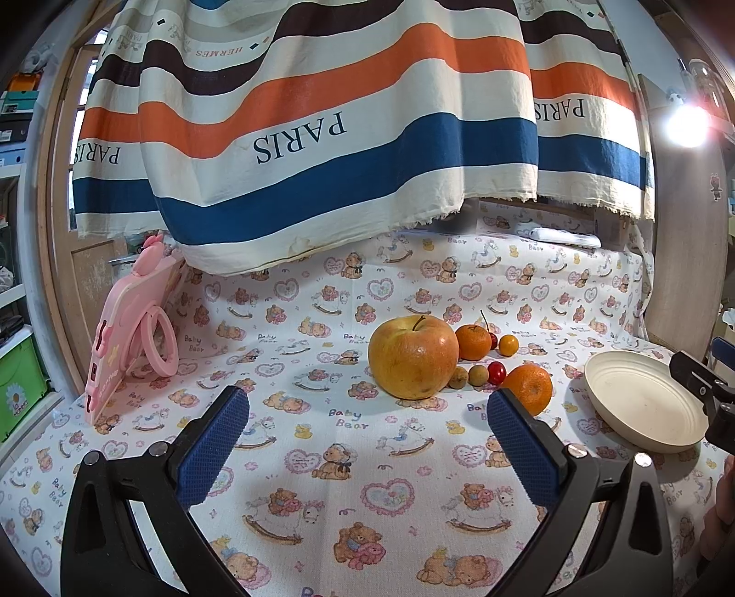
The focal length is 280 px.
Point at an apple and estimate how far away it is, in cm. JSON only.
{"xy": [412, 353], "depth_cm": 24.2}
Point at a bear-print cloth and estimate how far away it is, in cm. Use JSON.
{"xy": [345, 488], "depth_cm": 16.7}
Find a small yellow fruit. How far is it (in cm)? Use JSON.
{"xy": [478, 372], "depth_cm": 27.7}
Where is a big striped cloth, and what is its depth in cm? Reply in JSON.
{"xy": [274, 131], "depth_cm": 29.5}
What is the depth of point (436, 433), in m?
0.219
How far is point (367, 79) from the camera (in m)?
0.278
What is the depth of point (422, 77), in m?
0.233
